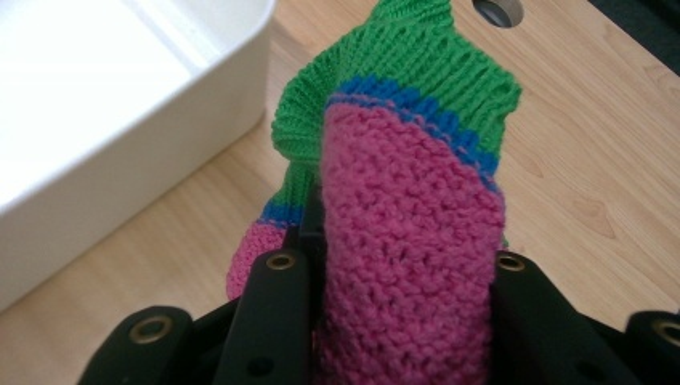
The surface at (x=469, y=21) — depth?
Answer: 296 mm
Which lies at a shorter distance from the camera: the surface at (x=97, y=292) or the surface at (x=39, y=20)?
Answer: the surface at (x=97, y=292)
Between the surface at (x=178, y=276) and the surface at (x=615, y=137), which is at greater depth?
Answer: the surface at (x=615, y=137)
